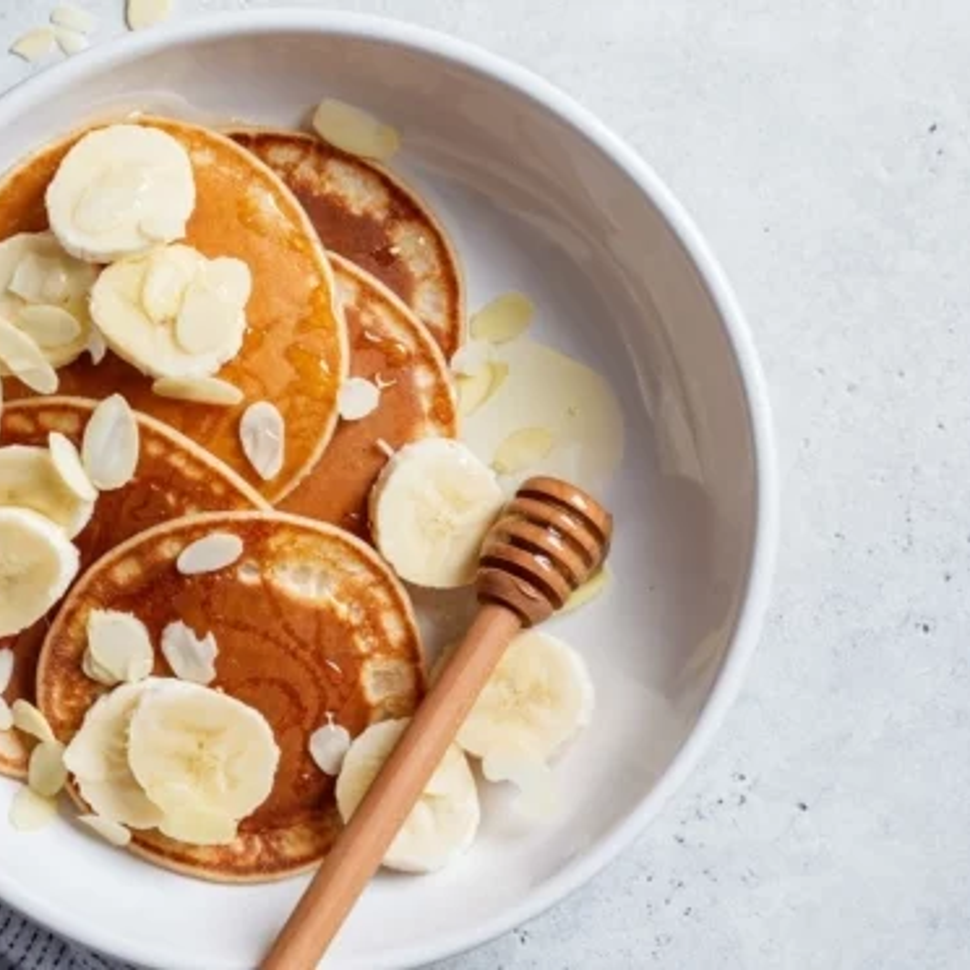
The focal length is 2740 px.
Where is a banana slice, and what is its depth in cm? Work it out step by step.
Location: (202, 760)
Edge pixels: (160, 679), (235, 835)
Apparent size = √((235 - 160)² + (835 - 679)²) = 173 px
Actual size ≈ 3.8 cm
Depth = focal length · actual size / apparent size = 2740 · 3.8 / 173 = 60.2 cm
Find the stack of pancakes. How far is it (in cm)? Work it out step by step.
Location: (202, 478)
Edge pixels: (134, 848), (337, 149)
Apparent size = √((337 - 134)² + (848 - 149)²) = 728 px
Actual size ≈ 15.9 cm
Depth = focal length · actual size / apparent size = 2740 · 15.9 / 728 = 59.8 cm
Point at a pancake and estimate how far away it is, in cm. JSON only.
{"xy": [215, 228], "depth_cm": 59.5}
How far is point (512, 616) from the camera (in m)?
0.591
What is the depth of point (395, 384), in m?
0.606
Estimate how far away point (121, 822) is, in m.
0.600
